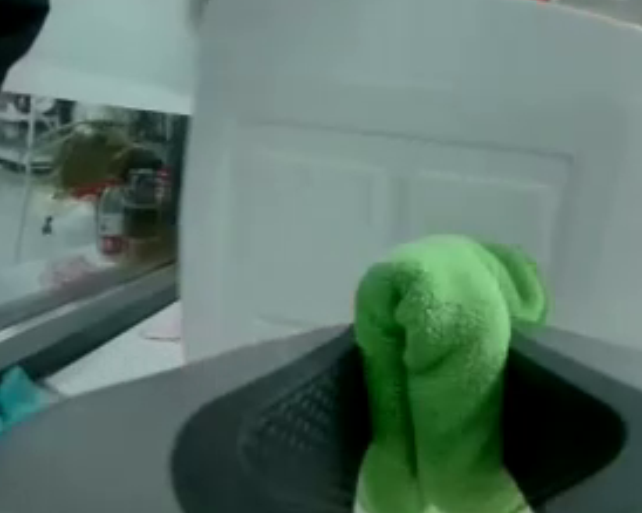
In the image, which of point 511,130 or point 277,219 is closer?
point 511,130

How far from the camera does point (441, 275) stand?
3.52 inches

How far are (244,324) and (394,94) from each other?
0.475 feet

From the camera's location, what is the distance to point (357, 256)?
175 millimetres

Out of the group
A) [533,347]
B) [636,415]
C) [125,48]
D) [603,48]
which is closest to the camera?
[636,415]

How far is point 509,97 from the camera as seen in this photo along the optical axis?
5.13 inches

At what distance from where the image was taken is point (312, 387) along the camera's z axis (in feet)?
0.286

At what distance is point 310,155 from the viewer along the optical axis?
166 mm

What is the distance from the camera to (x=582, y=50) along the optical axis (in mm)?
112

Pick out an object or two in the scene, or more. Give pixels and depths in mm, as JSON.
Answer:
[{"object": "white dispenser wall", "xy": [404, 195], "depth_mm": 159}, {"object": "green cloth", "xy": [436, 371], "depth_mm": 90}]

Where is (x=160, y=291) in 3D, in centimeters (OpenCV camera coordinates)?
(-31.8, 7.8, 73.3)

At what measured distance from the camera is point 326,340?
10.4cm

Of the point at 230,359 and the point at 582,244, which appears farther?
the point at 582,244

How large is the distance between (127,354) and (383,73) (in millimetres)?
600

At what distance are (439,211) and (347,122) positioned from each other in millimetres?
60

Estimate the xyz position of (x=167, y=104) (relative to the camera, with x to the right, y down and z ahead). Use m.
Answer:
(-0.336, -0.297, 0.702)

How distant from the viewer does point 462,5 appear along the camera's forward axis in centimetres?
12.3

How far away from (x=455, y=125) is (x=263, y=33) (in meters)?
0.105
